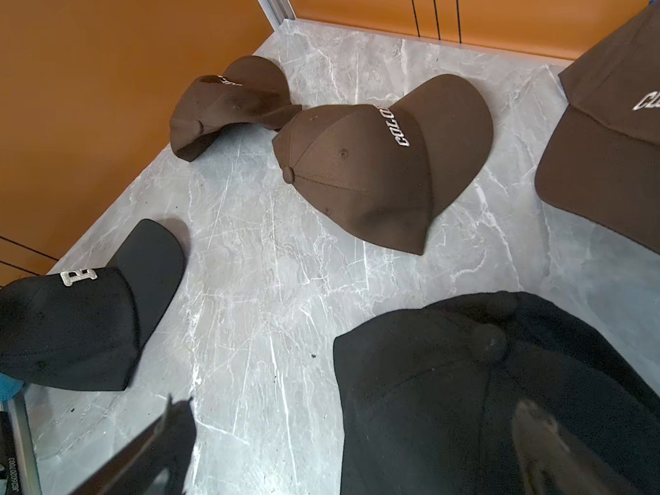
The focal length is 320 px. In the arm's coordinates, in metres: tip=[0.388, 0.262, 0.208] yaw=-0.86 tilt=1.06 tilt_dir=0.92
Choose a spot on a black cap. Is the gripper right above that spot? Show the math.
Black cap: pixel (63, 330)
Where the gripper would land: (437, 439)
Error right in the picture ≈ -0.391 m
Error up in the picture ≈ 0.096 m
Picture right, in the arm's axes = (cos(yaw), sin(yaw)) = (cos(-0.86), sin(-0.86)) = (0.652, -0.758)
Picture up, in the arm's axes = (-sin(yaw), cos(yaw)) = (0.758, 0.652)
Move = error right × picture right + error up × picture up = -0.391 × (0.652, -0.758) + 0.096 × (0.758, 0.652) = (-0.182, 0.359) m
New position = tip + move = (0.388, 0.262) + (-0.182, 0.359) = (0.206, 0.621) m
Distance to move = √((-0.182)² + 0.359²) = 0.402 m
Lined up (within 0.02 m)? 0.402 ≥ 0.02, so no
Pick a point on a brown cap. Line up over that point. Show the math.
Brown cap: pixel (380, 166)
Where the gripper would land: (437, 439)
Error right in the picture ≈ -0.018 m
Error up in the picture ≈ 0.201 m
Picture right, in the arm's axes = (cos(yaw), sin(yaw)) = (cos(-0.86), sin(-0.86)) = (0.652, -0.758)
Picture up, in the arm's axes = (-sin(yaw), cos(yaw)) = (0.758, 0.652)
Move = error right × picture right + error up × picture up = -0.018 × (0.652, -0.758) + 0.201 × (0.758, 0.652) = (0.141, 0.145) m
New position = tip + move = (0.388, 0.262) + (0.141, 0.145) = (0.529, 0.407) m
Distance to move = √(0.141² + 0.145²) = 0.202 m
Lined up before moving (within 0.02 m)? 0.202 ≥ 0.02, so no
